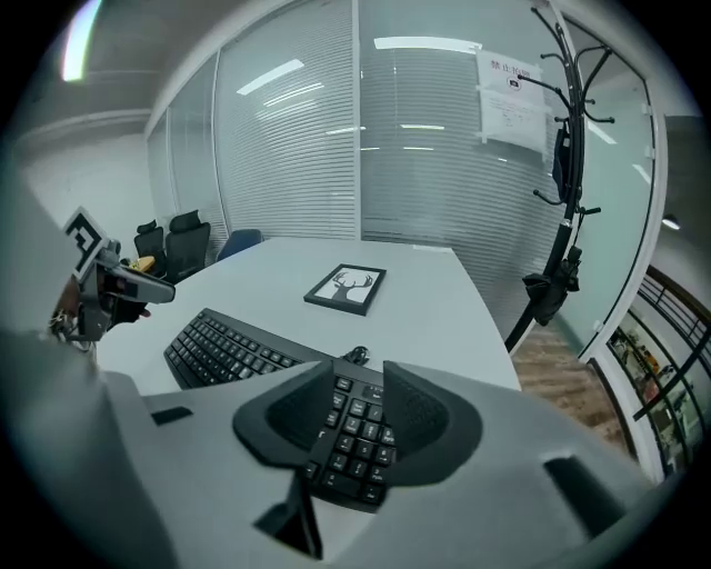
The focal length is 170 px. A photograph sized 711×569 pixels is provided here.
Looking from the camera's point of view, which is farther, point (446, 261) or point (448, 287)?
point (446, 261)

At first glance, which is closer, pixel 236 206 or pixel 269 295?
pixel 269 295

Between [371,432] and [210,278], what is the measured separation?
0.671 m

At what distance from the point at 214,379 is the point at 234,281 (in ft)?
1.237

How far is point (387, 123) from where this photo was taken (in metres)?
0.556

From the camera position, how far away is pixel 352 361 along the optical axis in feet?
0.707

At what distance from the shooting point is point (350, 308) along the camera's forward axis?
0.336 metres

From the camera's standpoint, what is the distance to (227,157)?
0.823 meters

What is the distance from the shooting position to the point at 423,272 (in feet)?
1.611

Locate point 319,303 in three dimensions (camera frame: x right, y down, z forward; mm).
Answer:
(-82, 56, 361)

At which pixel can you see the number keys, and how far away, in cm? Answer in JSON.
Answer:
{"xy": [352, 428], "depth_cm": 12.7}

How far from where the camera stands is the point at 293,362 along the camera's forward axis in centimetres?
19.1

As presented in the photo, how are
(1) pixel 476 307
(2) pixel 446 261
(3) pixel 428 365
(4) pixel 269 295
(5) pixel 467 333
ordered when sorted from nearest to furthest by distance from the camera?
(3) pixel 428 365, (5) pixel 467 333, (1) pixel 476 307, (4) pixel 269 295, (2) pixel 446 261

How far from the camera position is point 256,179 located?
0.847 meters

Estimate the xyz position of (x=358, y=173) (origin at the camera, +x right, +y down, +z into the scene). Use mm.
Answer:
(8, -467, 674)

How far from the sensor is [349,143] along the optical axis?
63.6 centimetres

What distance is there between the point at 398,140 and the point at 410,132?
0.203ft

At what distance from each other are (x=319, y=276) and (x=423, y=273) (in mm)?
313
